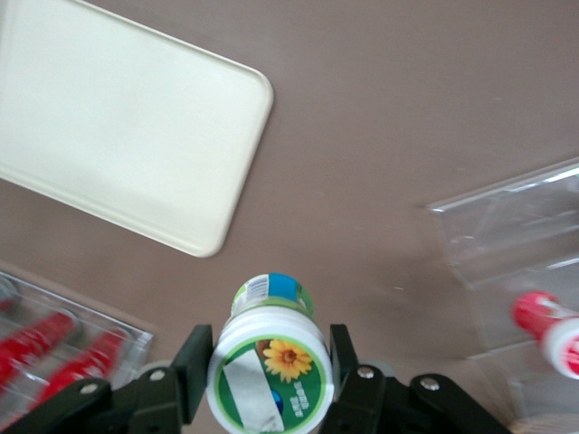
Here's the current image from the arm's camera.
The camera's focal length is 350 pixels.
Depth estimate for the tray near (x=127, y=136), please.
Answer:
Maybe 48.2 centimetres.
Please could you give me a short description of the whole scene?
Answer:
A black gripper reaches in from the bottom edge around a white-lidded container with a green label, above a plain brownish surface. An off-white tray lies at the upper left, and clear plastic containers holding red items sit at the lower left and on the right.
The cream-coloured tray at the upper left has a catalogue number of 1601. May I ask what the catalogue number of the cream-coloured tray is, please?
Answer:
1601
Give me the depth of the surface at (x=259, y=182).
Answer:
Somewhere near 48.1 centimetres.
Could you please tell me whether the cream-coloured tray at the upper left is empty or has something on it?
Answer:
Empty
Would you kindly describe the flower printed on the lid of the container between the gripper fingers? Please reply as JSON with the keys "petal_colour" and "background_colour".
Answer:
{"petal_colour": "yellow-orange", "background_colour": "green"}
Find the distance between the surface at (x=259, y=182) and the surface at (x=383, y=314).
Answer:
26.0 centimetres
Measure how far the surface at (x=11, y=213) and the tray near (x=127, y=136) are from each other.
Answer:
That's roughly 22.5 centimetres.
